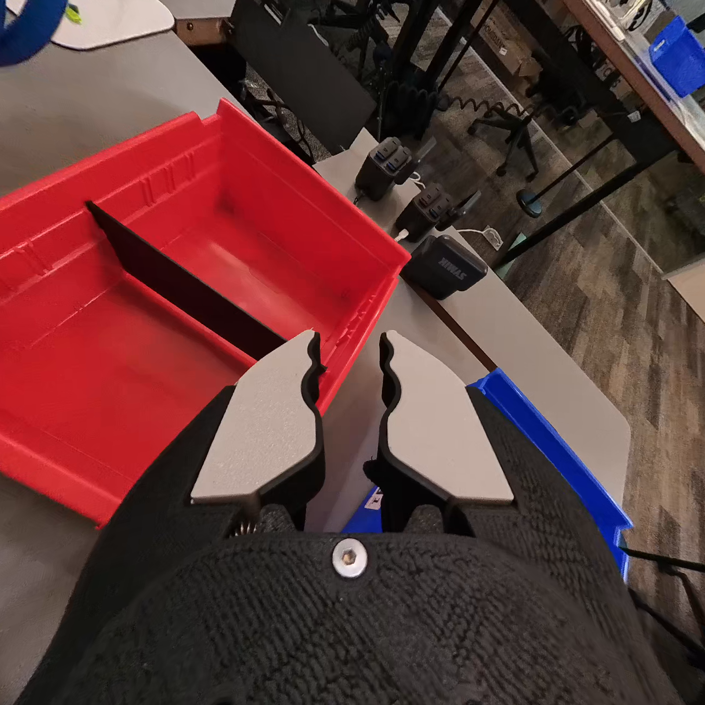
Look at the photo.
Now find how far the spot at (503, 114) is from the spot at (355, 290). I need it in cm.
282.7
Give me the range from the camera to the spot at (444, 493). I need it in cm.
6.4
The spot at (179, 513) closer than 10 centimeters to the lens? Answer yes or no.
Yes
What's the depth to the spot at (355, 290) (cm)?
34.1
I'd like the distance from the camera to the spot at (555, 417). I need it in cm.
46.1
